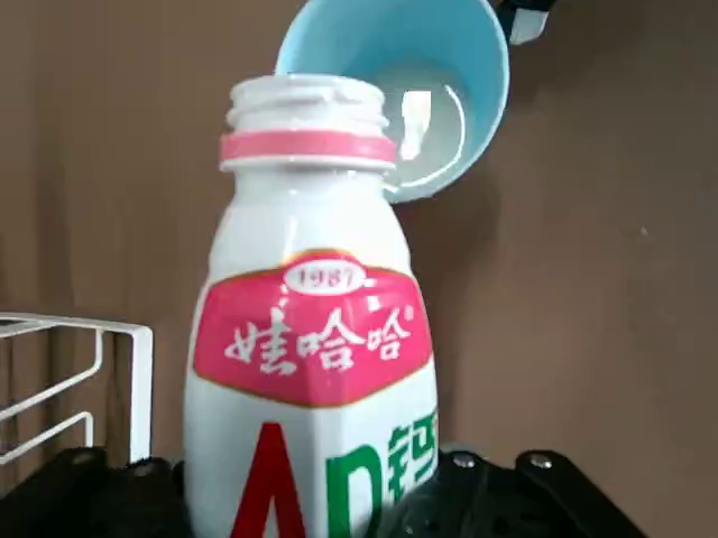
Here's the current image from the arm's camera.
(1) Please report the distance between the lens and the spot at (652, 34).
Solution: 0.19 m
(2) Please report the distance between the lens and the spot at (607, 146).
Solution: 0.20 m
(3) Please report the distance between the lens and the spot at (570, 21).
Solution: 0.20 m
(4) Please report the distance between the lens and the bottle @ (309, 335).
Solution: 0.08 m
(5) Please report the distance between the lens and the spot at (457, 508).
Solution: 0.09 m
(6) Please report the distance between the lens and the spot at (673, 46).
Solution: 0.19 m
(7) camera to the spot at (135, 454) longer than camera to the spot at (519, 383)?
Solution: Yes
